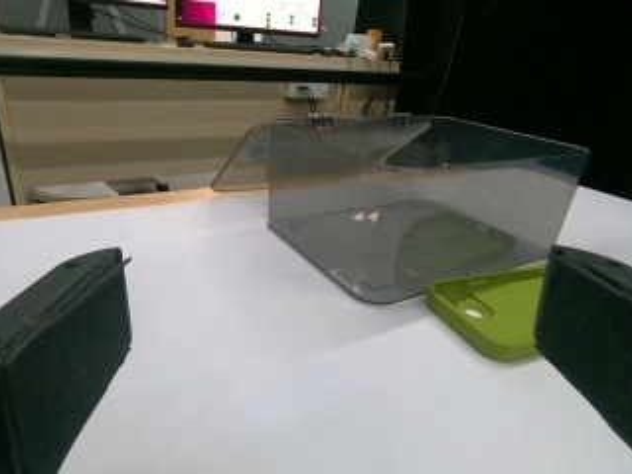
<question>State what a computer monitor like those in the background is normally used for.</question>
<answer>It is normally used for displaying images and text from a computer.</answer>
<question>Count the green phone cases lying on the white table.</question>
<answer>There is one green phone case on the table.</answer>
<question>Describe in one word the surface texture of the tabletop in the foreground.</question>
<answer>Smooth</answer>
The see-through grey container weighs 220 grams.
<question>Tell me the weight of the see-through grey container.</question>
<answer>The see-through grey container weighs 220 grams.</answer>
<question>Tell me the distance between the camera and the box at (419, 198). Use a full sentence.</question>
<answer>From the look of it, the box at (419, 198) is 0.27 m from the camera.</answer>
